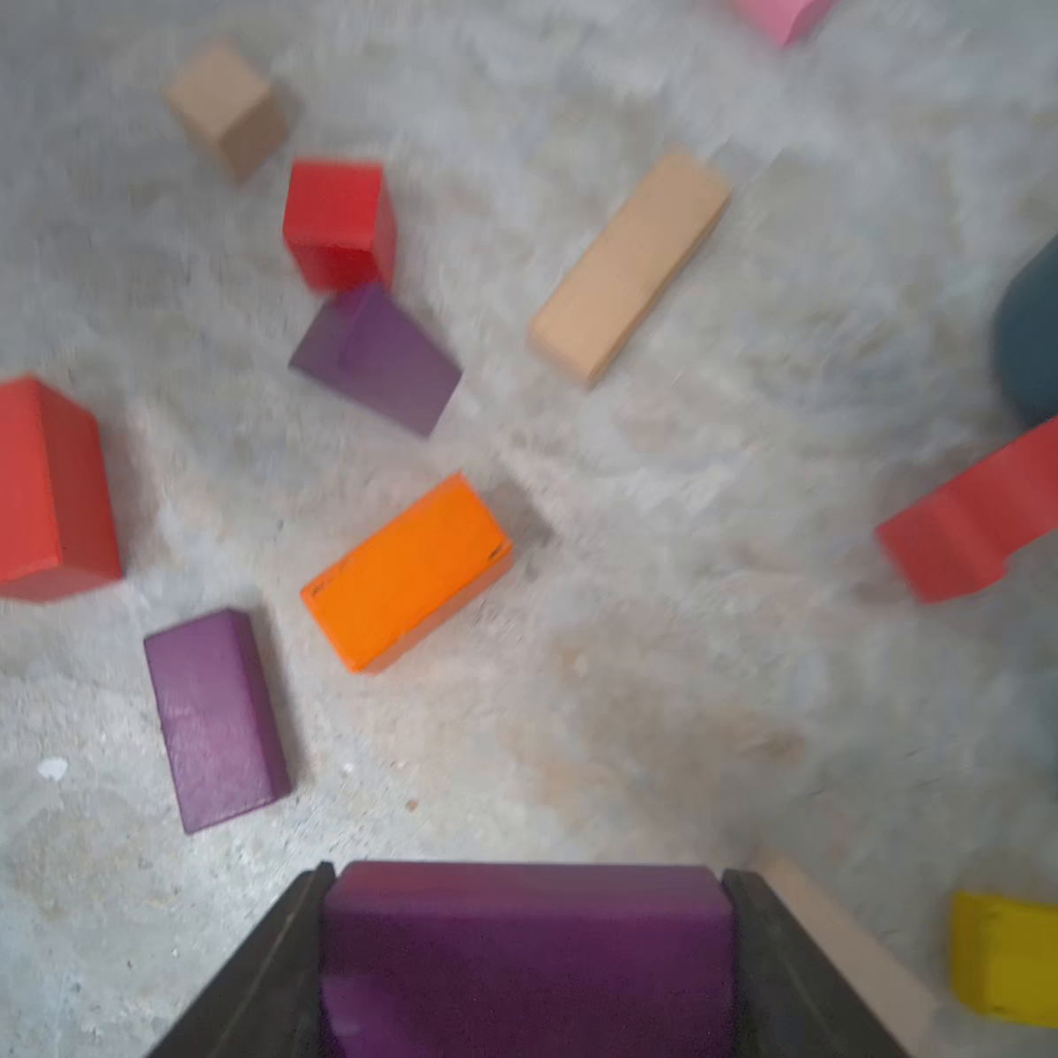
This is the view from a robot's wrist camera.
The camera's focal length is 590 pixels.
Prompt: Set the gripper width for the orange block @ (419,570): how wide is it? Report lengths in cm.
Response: The orange block @ (419,570): about 3.1 cm.

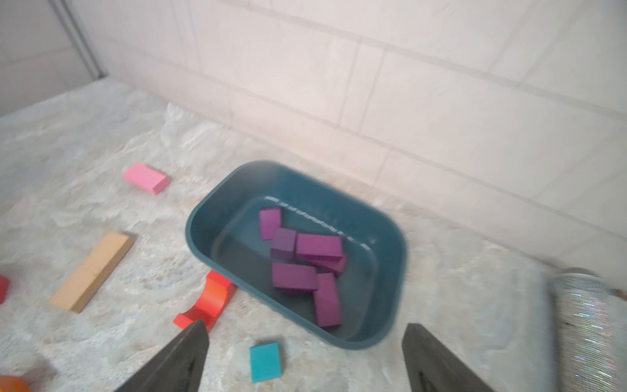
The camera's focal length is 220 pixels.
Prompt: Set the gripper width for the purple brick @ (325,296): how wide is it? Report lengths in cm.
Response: The purple brick @ (325,296): about 3.0 cm.

